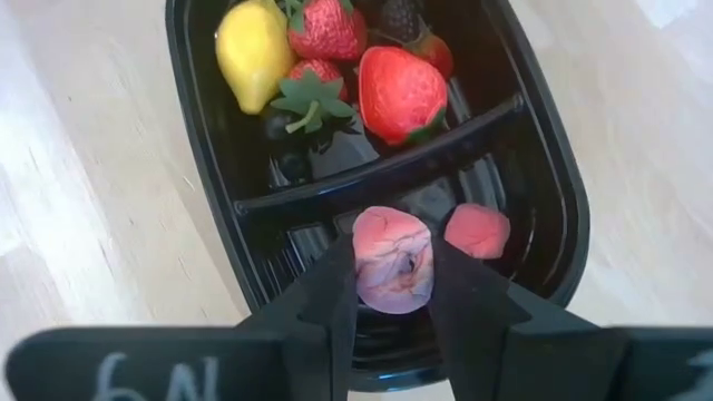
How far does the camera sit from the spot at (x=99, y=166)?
about 22.6 cm
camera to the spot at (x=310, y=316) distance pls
about 6.1 cm
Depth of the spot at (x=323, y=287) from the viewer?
about 7.3 cm
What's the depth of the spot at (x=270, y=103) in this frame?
about 19.8 cm
